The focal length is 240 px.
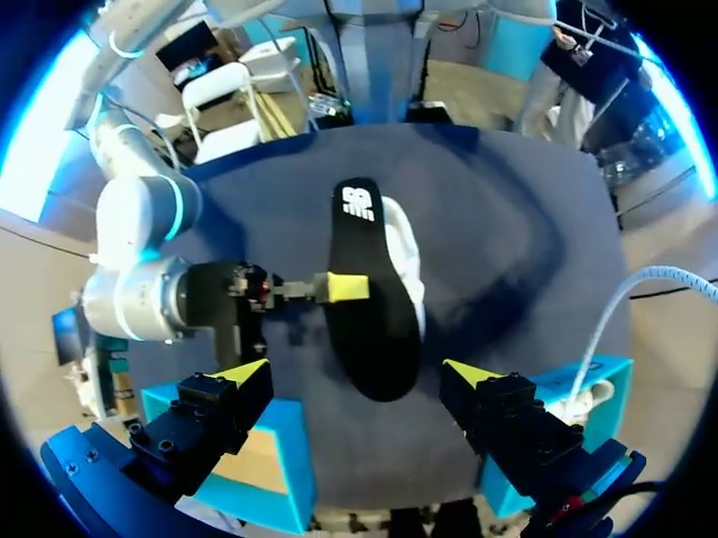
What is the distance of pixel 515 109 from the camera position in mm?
1316

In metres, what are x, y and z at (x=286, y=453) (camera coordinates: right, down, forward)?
(-0.118, 0.299, 0.300)

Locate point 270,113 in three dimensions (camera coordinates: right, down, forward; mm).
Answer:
(-711, -1328, 1535)

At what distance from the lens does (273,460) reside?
403mm

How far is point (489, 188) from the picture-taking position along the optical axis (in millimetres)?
464

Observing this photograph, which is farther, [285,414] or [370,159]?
[370,159]

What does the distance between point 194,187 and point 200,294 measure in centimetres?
21.4

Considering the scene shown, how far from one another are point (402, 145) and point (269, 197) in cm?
33.9

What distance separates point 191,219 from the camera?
282 millimetres

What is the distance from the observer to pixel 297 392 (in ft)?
1.42

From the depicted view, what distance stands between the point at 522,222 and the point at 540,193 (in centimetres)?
12.6

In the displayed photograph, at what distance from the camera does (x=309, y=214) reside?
49.3 cm

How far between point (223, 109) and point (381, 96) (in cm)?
199.3

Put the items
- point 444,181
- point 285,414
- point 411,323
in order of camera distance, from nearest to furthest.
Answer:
point 411,323 < point 285,414 < point 444,181

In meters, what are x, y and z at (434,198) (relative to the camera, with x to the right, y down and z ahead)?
(0.166, -0.162, 0.472)

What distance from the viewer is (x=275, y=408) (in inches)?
15.09

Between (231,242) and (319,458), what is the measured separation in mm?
538

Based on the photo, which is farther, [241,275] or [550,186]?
[550,186]

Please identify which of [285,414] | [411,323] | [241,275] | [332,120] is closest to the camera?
[241,275]

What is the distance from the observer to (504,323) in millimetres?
417

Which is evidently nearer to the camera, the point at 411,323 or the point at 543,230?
the point at 411,323

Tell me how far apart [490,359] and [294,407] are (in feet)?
1.32

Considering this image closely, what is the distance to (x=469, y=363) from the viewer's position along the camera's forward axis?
41.2 cm
